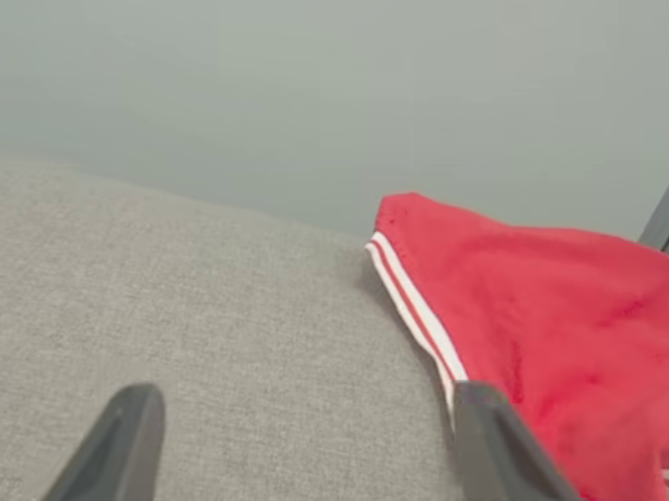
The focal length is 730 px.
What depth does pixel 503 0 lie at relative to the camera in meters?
0.615

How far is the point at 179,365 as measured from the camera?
0.257 meters

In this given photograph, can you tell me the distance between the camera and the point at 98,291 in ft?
0.953

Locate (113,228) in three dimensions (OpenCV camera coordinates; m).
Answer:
(-0.106, -0.010, 0.353)

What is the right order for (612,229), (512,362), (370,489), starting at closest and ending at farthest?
(370,489) → (512,362) → (612,229)

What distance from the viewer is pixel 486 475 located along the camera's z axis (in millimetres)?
87

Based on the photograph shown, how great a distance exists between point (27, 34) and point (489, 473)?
0.631m

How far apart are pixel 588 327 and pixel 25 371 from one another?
0.781 ft

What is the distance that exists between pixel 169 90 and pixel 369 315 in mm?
391

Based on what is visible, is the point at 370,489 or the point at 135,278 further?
the point at 135,278

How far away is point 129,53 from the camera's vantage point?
2.059 ft

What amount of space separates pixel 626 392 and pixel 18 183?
1.009 feet

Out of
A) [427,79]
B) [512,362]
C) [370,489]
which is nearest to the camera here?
[370,489]

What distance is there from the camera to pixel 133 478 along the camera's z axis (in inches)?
3.30

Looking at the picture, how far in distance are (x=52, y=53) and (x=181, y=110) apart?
113mm

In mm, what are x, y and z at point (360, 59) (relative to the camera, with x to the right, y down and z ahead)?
(22, -156, 635)

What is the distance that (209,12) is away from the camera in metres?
0.615

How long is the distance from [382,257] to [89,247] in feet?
0.431

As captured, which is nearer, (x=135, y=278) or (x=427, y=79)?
(x=135, y=278)

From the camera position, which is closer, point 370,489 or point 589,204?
point 370,489

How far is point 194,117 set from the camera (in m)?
0.653

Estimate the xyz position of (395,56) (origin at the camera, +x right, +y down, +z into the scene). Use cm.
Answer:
(5.1, -15.8, 63.4)

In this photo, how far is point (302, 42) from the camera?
627mm
